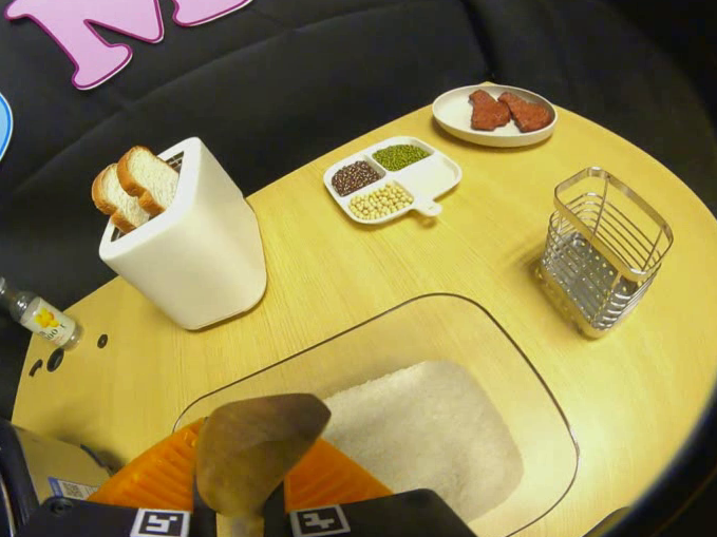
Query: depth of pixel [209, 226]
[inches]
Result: 11.1 in.
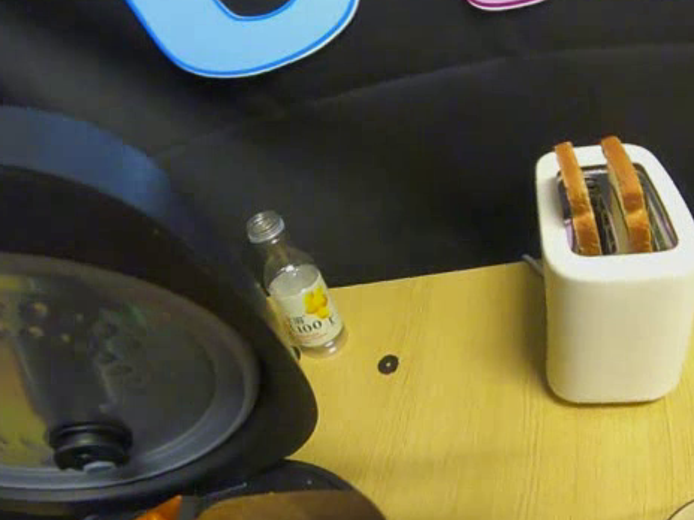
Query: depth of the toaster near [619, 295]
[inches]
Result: 11.9 in.
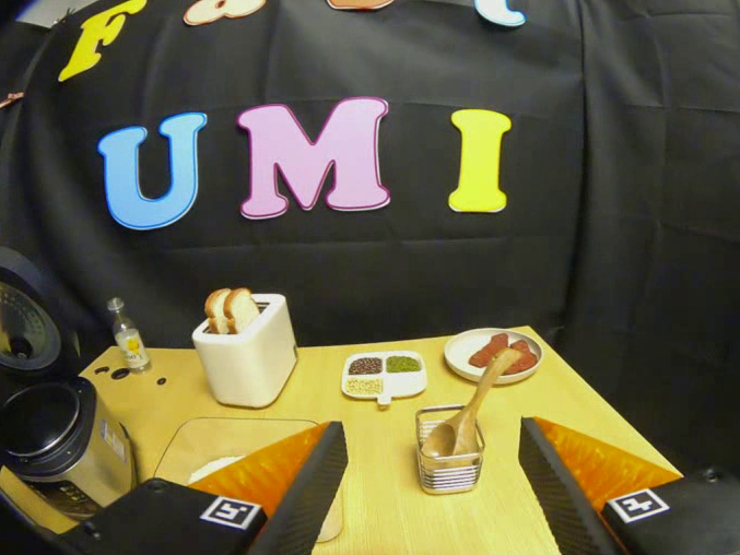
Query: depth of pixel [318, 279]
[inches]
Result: 33.6 in.
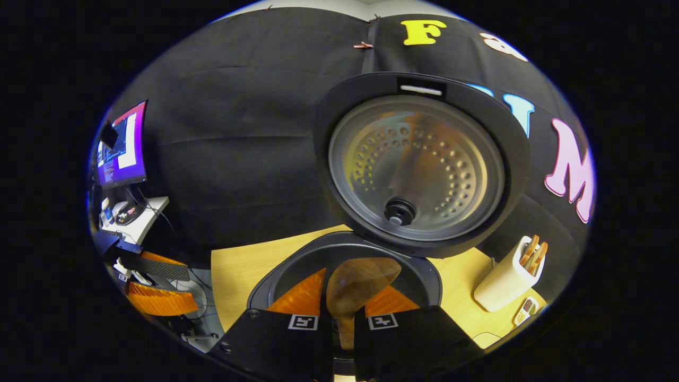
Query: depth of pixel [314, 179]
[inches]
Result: 41.8 in.
